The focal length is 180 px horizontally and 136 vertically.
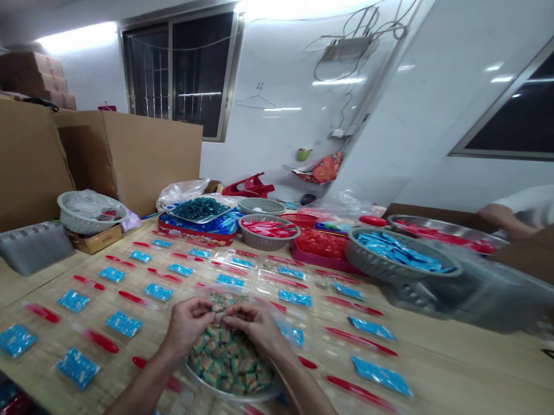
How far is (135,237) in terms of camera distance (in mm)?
588

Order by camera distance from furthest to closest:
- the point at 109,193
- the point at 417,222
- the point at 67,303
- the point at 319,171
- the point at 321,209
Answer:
the point at 319,171
the point at 417,222
the point at 321,209
the point at 109,193
the point at 67,303

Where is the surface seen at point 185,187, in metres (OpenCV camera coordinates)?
(-0.447, -0.144, 0.862)

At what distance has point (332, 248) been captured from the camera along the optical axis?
2.638ft

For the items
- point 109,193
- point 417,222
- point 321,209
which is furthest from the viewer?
point 417,222

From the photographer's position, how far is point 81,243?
40.4 centimetres

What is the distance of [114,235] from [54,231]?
0.20 meters

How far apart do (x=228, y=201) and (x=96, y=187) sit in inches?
25.12

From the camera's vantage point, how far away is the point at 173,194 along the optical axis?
2.552 feet

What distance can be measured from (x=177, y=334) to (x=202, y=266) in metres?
0.31

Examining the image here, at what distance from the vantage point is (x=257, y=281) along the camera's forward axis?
58.0 centimetres

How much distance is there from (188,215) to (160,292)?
0.37 m

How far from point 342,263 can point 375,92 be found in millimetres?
1715

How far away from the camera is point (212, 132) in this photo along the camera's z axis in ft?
6.49

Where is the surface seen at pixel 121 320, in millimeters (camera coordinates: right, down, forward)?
(-323, 344, 303)

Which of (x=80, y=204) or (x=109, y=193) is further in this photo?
(x=109, y=193)

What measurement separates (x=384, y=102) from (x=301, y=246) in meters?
1.54

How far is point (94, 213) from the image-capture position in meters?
0.43

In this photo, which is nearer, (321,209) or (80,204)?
(80,204)

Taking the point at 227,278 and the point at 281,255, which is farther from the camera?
the point at 281,255

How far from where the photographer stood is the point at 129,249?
515 mm

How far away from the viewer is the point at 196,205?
72.0 cm

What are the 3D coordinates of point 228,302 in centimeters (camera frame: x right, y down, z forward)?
(-10.9, 30.7, 43.6)
